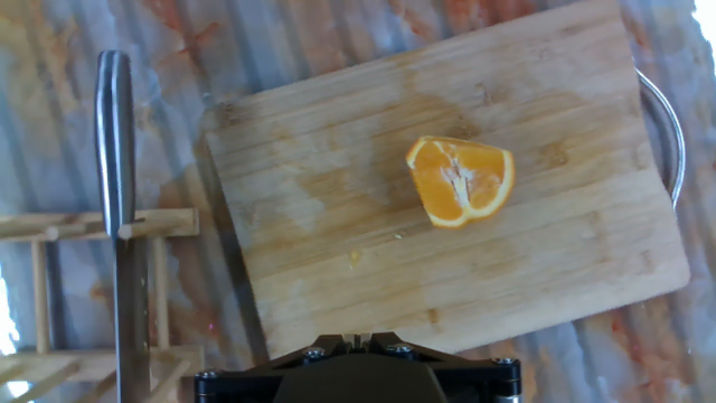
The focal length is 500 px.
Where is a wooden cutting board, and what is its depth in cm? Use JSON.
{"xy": [523, 87], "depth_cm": 38.8}
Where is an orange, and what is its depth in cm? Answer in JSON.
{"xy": [461, 169], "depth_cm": 35.3}
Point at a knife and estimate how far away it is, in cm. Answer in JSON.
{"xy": [113, 104], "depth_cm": 30.6}
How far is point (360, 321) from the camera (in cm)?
39.1
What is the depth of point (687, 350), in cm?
41.3
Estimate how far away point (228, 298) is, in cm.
40.8
